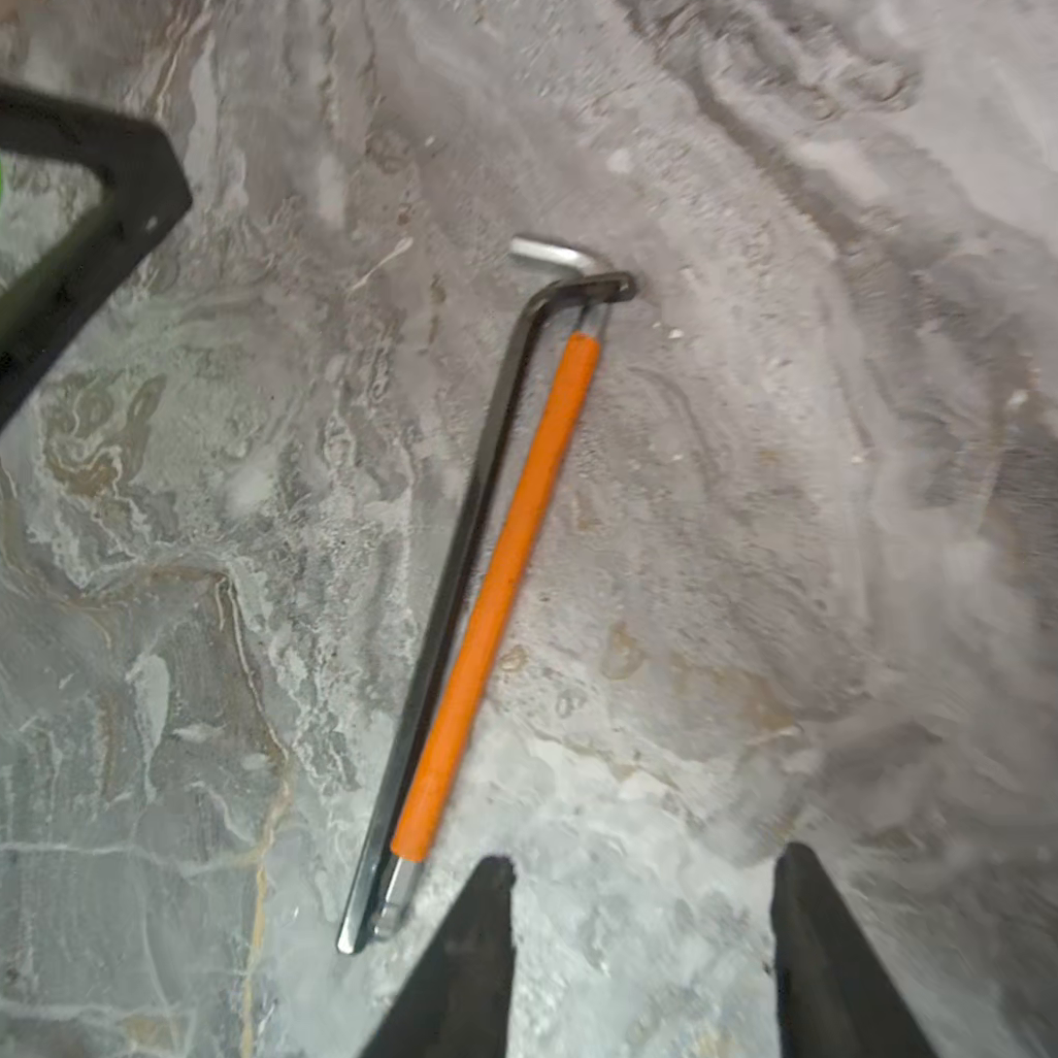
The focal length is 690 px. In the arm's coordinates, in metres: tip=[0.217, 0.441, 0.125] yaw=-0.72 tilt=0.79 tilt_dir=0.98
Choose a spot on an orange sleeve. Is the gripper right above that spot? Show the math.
Orange sleeve: at (495, 596)
Where the gripper would land: (669, 806)
Gap right in the picture ~ -0.052 m
Gap up in the picture ~ 0.057 m
Picture right, in the arm's axes = (cos(yaw), sin(yaw)) = (cos(-0.72), sin(-0.72)) = (0.752, -0.659)
Picture up, in the arm's axes = (-sin(yaw), cos(yaw)) = (0.659, 0.752)
Move = gap right * picture right + gap up * picture up = -0.052 * (0.752, -0.659) + 0.057 * (0.659, 0.752) = (-0.002, 0.077) m
New position = tip + move = (0.217, 0.441) + (-0.002, 0.077) = (0.215, 0.518) m
Distance to move = sqrt((-0.002)**2 + 0.077**2) = 0.077 m
Lined up (within 0.02 m)? 0.077 >= 0.02, so no
